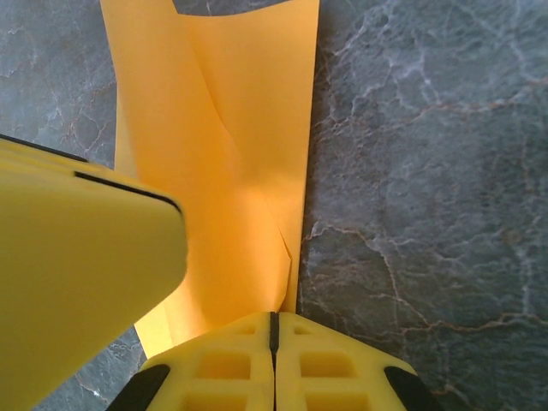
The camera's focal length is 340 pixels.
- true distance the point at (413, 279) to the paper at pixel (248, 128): 5.4 cm.
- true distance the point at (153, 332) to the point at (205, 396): 8.7 cm.
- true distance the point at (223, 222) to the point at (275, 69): 4.4 cm.
